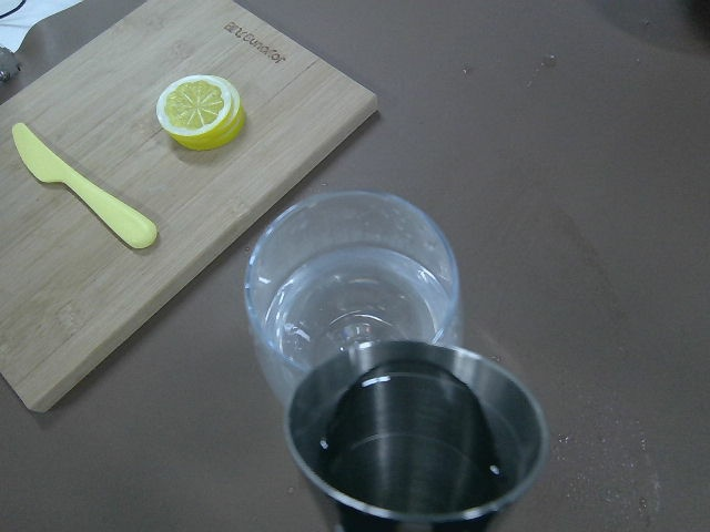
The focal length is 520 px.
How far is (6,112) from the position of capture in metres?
0.426

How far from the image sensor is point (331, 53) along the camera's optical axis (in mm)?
453

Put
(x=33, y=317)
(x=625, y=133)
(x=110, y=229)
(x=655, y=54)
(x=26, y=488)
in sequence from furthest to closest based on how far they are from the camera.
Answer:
(x=655, y=54)
(x=625, y=133)
(x=110, y=229)
(x=33, y=317)
(x=26, y=488)

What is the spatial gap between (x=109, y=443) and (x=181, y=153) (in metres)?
0.213

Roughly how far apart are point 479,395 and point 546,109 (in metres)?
0.314

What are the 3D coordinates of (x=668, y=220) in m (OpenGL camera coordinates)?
(0.223, 0.035, -0.367)

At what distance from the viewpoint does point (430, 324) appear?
0.604ft

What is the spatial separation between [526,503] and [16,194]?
16.38 inches

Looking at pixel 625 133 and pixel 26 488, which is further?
pixel 625 133

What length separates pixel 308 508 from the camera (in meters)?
0.305

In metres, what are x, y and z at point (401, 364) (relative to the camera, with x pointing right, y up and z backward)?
(0.015, -0.032, -0.176)

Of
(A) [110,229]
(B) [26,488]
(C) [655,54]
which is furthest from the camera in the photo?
(C) [655,54]

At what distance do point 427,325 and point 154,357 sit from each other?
0.233 m

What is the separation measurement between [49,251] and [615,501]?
1.324 ft

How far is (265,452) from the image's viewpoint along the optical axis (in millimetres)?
320

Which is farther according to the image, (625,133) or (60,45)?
(60,45)

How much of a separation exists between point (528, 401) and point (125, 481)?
266mm

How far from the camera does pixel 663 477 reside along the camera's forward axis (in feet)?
0.983

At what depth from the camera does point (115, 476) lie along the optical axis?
1.047 feet

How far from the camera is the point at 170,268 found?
0.358m

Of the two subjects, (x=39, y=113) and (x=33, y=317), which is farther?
(x=39, y=113)

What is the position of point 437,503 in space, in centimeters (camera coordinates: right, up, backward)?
(2.9, -8.3, -18.1)

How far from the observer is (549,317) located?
13.51 inches
